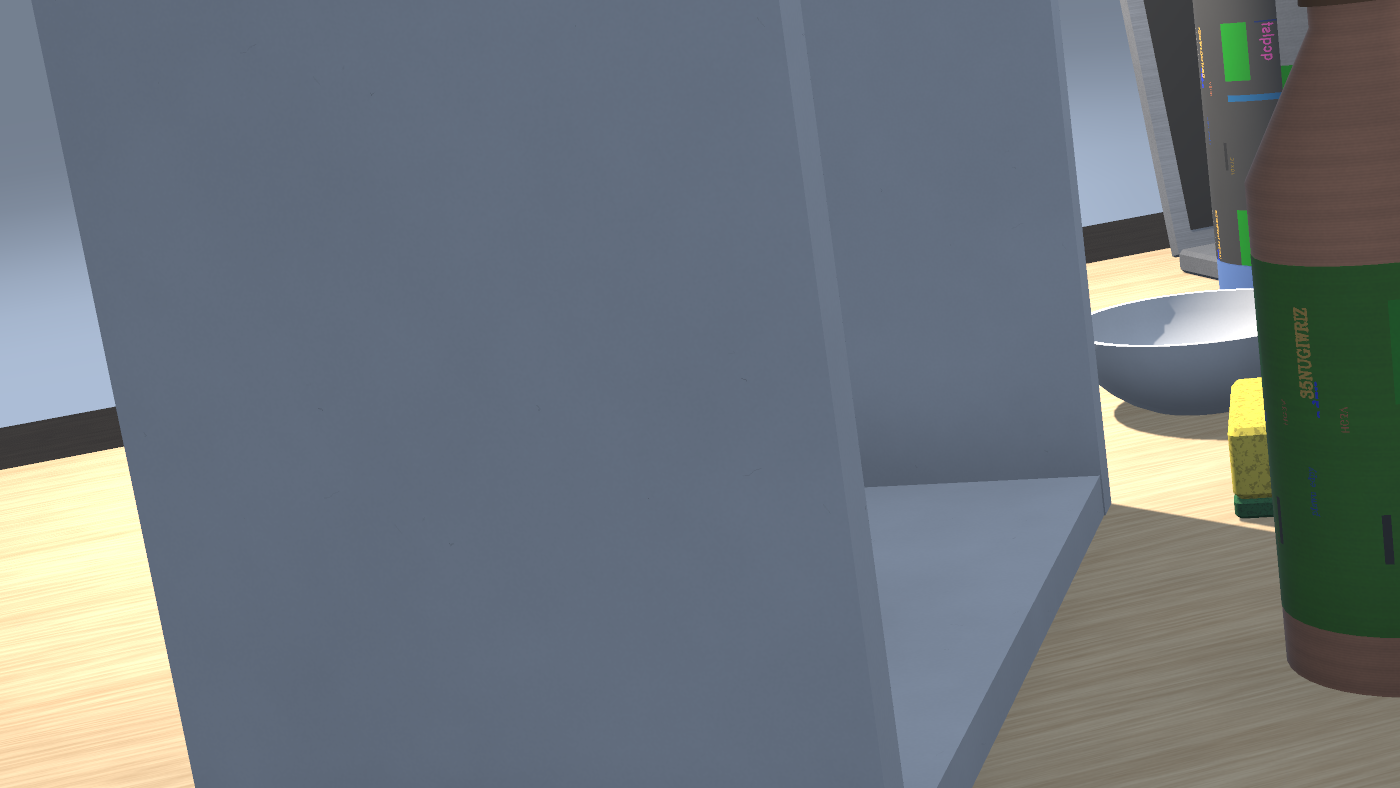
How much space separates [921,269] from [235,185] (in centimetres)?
29.9

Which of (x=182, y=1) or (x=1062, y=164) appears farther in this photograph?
(x=1062, y=164)

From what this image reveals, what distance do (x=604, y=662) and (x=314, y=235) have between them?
10.4 centimetres

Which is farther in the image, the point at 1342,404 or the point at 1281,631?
the point at 1281,631

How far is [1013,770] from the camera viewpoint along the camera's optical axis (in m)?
0.484

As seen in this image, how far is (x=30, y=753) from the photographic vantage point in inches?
23.41

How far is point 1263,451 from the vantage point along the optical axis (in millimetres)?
636

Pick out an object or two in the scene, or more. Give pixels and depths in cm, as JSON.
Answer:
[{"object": "bowl", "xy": [1178, 366], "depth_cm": 74.6}]

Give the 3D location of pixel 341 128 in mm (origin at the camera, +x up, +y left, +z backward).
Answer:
(53, 71, -410)

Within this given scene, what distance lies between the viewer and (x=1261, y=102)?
0.813m

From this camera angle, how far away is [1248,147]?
0.822 m

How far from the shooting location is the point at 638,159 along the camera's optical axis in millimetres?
392

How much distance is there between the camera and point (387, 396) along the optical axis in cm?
42.2

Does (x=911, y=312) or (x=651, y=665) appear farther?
(x=911, y=312)

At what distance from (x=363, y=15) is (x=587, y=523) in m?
0.109

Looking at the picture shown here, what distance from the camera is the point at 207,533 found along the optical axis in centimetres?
44.4

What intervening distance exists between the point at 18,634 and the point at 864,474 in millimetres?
297

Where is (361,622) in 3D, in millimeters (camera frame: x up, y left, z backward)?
(-48, 71, -437)
